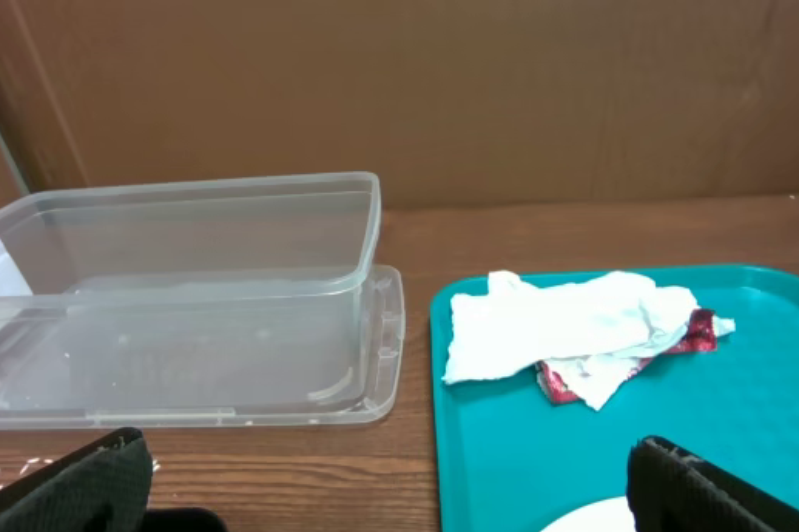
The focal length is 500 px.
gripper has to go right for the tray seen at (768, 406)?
yes
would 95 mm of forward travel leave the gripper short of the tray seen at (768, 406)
yes
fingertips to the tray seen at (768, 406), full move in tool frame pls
right 230 mm, down 131 mm, forward 168 mm
